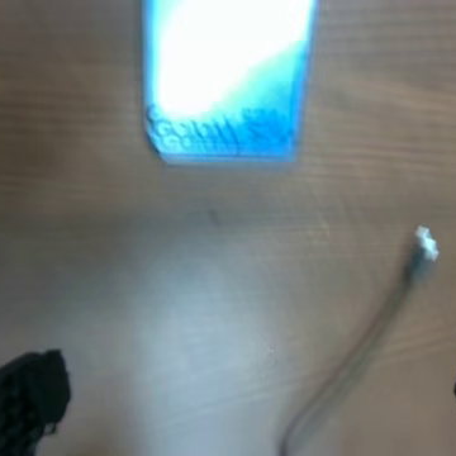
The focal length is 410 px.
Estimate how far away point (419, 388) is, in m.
0.331
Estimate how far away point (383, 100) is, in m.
0.233
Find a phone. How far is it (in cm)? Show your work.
Pixel: (227, 46)
Edges: (145, 81), (304, 81)
Size in the image = 304 − 145 = 159 px
True size ≈ 8.2 cm
Depth = focal length × true size ÷ size in the image = 410 × 8.2 ÷ 159 = 21.1 cm
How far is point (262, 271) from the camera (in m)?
0.255
